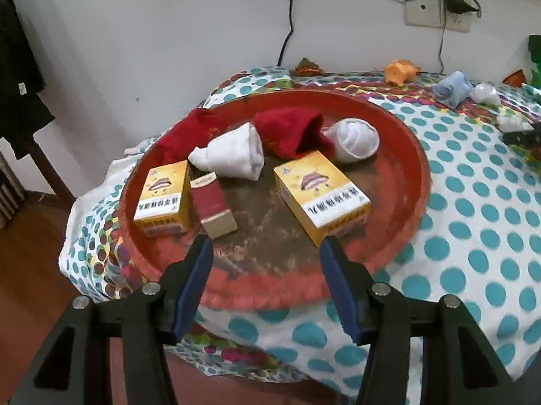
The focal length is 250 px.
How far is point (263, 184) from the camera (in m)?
0.273
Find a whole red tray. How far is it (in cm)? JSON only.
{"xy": [266, 265], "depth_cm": 19.5}
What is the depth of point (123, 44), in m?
0.565
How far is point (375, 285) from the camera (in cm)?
7.4
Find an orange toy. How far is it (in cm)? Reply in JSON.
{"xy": [398, 72], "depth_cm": 40.2}
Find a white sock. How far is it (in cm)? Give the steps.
Location: (234, 154)
Opposite edges: (218, 136), (237, 177)
Apparent span = √((237 − 218)² + (177 − 136)²) = 45 px
Real span ≈ 4.9 cm
Depth = focal length × real span / apparent span = 250 × 4.9 / 45 = 27.2 cm
